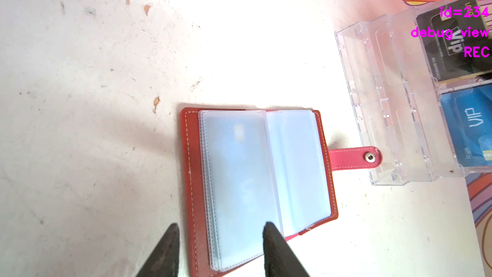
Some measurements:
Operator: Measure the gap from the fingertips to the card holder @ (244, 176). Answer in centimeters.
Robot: 5.9 centimetres.
